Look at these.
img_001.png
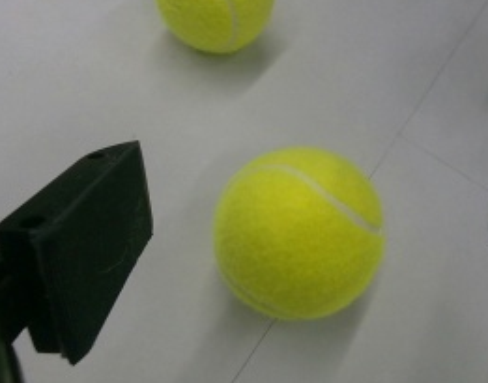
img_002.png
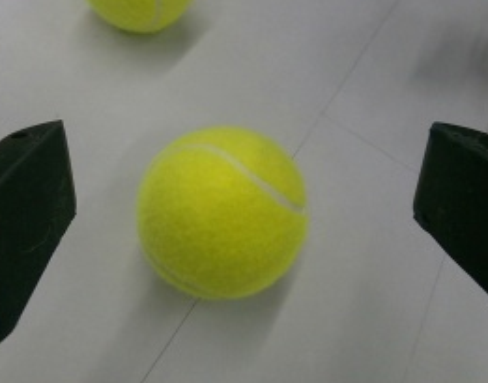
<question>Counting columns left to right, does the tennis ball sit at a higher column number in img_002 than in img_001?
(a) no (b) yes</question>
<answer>a</answer>
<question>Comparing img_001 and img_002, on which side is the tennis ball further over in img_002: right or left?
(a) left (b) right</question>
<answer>a</answer>
